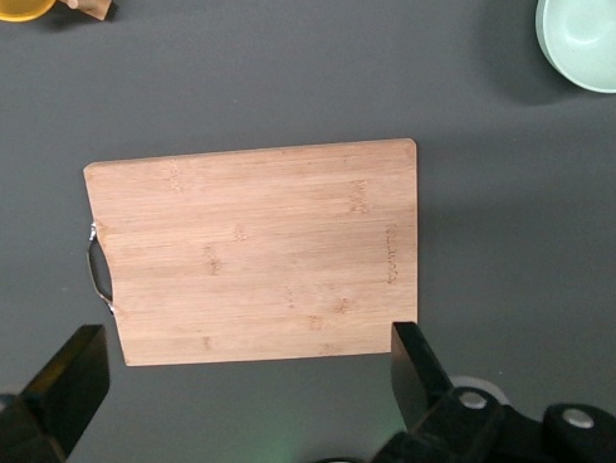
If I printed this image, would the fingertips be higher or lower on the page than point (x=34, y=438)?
higher
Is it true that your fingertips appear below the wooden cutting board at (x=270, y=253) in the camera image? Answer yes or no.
yes
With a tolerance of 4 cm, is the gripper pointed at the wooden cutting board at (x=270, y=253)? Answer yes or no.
no
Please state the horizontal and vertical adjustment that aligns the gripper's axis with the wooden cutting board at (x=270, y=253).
left by 0.2 cm / down by 5.5 cm
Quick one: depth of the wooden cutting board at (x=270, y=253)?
50.9 cm
